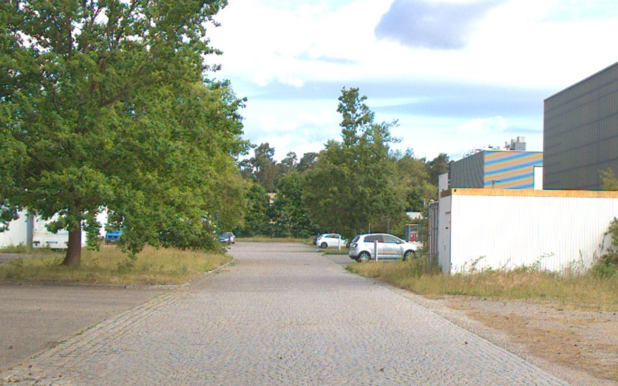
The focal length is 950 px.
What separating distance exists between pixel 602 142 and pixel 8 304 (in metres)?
40.7

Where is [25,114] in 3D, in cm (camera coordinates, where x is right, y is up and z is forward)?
(-762, 199, 2606)

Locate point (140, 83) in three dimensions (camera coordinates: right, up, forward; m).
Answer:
(-5.57, 3.44, 31.96)

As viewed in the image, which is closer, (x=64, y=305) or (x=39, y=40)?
(x=64, y=305)

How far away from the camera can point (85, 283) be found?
1078 inches

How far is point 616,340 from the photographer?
14.0m

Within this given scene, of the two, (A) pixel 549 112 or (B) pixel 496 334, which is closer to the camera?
(B) pixel 496 334

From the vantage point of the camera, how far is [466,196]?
92.8 ft

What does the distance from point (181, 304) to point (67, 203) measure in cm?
597

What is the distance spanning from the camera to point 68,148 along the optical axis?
97.4ft

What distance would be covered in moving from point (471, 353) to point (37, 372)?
5391mm

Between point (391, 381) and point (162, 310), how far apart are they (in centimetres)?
1049

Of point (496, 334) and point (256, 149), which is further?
point (256, 149)

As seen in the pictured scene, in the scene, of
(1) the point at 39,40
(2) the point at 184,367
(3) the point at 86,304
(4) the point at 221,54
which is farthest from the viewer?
(4) the point at 221,54

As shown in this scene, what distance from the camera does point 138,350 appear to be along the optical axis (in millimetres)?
12586

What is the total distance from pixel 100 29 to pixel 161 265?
10.8 metres

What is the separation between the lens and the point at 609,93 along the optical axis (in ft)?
172

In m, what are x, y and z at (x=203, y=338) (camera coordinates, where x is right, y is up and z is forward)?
(-1.56, -2.05, 14.11)

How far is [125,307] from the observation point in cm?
1990

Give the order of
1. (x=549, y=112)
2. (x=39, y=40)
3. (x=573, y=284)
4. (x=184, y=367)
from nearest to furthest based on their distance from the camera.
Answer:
1. (x=184, y=367)
2. (x=573, y=284)
3. (x=39, y=40)
4. (x=549, y=112)

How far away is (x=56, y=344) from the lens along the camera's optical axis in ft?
42.9

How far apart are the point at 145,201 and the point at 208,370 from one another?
17161 millimetres

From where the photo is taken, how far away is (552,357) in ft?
39.3
